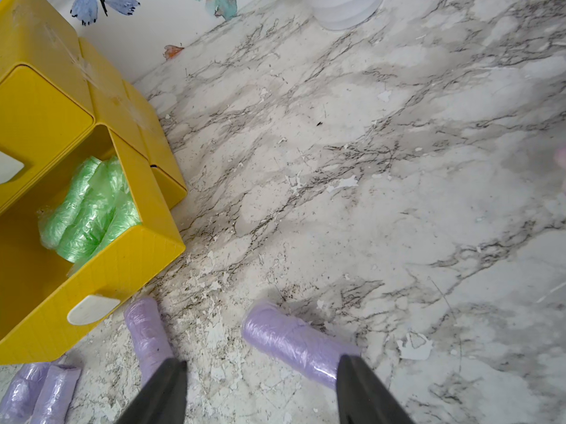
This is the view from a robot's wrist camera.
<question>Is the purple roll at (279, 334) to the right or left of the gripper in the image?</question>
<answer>Right.</answer>
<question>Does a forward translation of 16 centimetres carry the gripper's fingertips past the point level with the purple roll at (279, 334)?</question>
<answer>Yes.</answer>
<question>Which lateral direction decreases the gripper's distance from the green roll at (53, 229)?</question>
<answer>Left.</answer>
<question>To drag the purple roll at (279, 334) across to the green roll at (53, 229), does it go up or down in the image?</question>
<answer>Up.</answer>
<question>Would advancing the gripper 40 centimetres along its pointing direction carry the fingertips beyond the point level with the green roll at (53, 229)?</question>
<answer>Yes.</answer>
